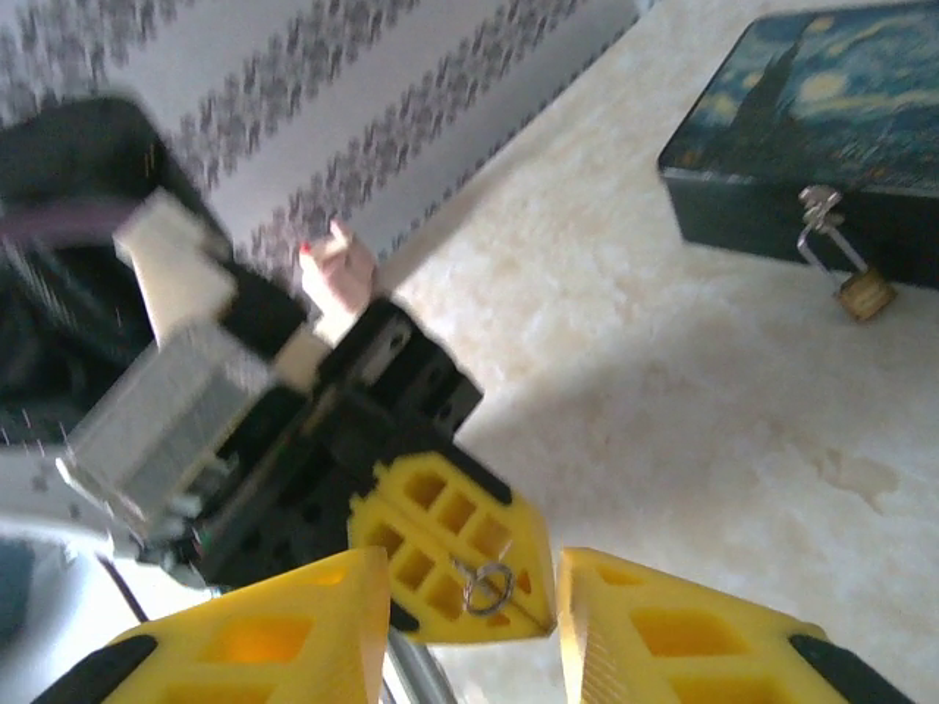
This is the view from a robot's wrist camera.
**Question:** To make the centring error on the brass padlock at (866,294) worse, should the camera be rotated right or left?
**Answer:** Left.

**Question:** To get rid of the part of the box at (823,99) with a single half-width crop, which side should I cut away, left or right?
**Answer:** Right.

